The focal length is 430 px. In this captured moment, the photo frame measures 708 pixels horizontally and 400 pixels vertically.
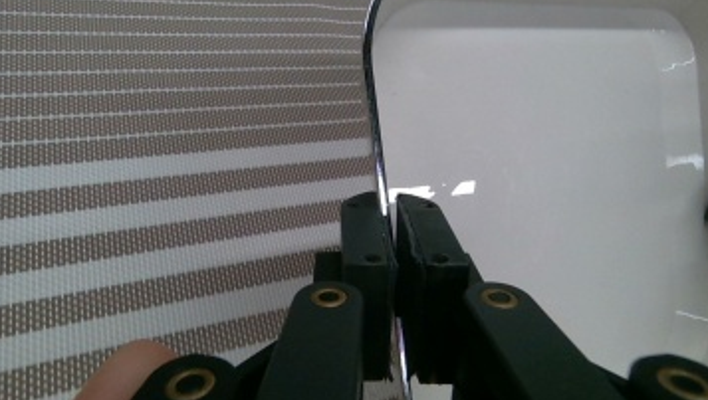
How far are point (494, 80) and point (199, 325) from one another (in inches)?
5.45

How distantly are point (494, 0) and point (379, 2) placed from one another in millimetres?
51

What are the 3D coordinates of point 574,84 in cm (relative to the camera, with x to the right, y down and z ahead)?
(7.7, -4.1, 15.2)

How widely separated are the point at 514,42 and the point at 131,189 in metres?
0.160

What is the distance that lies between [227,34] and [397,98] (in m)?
0.161

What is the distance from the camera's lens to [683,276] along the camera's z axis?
0.154 meters

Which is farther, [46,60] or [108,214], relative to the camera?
[46,60]

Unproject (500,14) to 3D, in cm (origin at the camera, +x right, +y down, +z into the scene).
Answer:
(4.8, -6.0, 14.1)

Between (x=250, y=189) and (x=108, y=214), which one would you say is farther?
(x=250, y=189)

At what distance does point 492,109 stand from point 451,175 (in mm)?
29

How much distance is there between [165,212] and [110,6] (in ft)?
0.412

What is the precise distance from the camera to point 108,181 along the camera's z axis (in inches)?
7.11

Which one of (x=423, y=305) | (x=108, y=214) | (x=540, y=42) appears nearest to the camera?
(x=423, y=305)

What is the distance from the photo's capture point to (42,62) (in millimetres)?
198

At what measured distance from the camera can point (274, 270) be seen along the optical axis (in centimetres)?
18.4

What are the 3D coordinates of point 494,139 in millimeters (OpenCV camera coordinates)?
(43, -18, 132)

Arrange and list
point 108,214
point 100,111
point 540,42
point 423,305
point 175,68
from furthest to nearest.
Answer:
point 175,68
point 100,111
point 108,214
point 540,42
point 423,305

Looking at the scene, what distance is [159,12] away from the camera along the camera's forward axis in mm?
234

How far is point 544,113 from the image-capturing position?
0.470 ft

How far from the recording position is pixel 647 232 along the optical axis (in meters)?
0.152

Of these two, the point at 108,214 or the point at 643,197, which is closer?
the point at 643,197

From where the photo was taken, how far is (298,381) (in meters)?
0.055

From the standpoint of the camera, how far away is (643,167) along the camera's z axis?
156 millimetres
